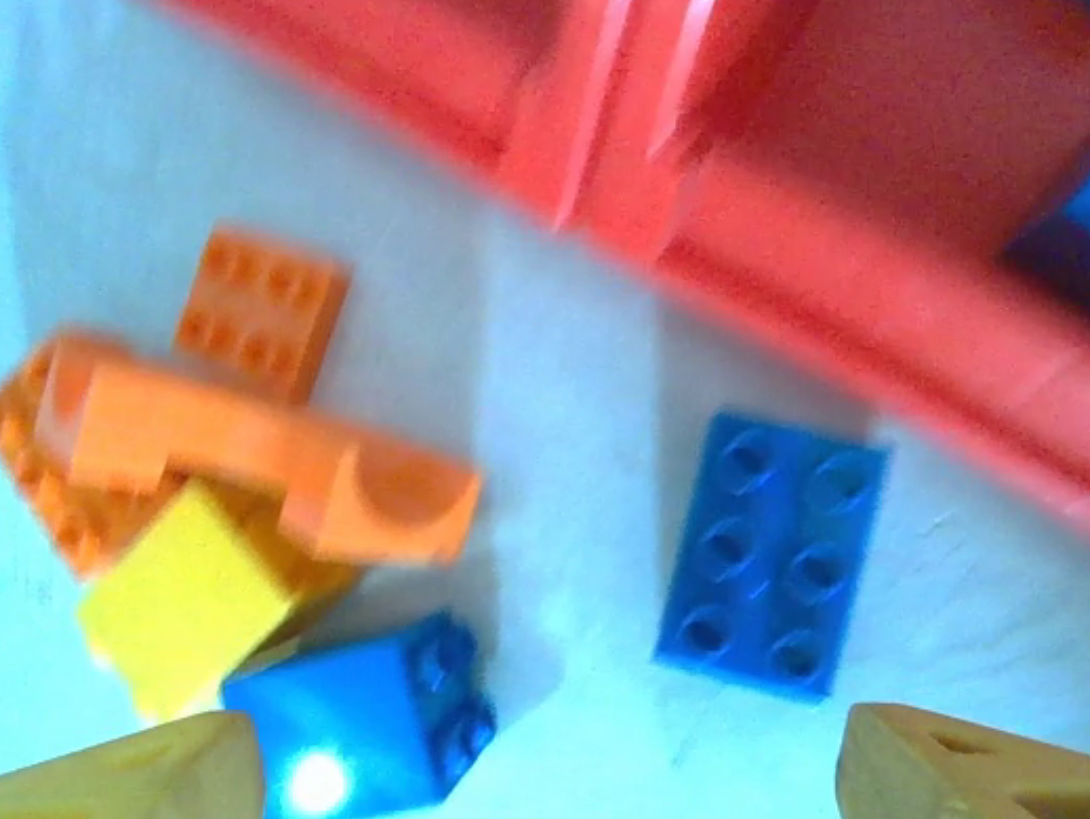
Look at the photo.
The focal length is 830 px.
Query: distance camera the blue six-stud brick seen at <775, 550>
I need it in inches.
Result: 5.8 inches
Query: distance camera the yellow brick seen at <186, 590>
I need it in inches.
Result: 6.3 inches
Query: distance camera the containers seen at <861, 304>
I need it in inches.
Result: 5.0 inches
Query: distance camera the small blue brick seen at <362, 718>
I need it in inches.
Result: 6.0 inches
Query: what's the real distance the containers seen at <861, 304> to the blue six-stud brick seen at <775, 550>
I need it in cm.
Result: 4.6 centimeters
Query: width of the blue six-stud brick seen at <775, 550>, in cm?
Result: 3.1 centimeters
